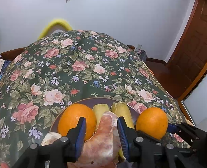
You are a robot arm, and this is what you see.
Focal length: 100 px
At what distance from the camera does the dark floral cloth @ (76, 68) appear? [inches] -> I'd estimate 12.6 inches.
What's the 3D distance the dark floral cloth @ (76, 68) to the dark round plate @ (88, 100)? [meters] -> Estimated: 0.144 meters.
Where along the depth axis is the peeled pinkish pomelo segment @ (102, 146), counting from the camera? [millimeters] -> It's roughly 111 millimeters from the lens.
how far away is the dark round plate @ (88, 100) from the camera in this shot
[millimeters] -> Roughly 212 millimeters from the viewpoint.
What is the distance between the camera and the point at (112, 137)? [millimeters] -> 122 millimeters from the camera.
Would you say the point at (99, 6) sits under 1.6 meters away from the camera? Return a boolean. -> True
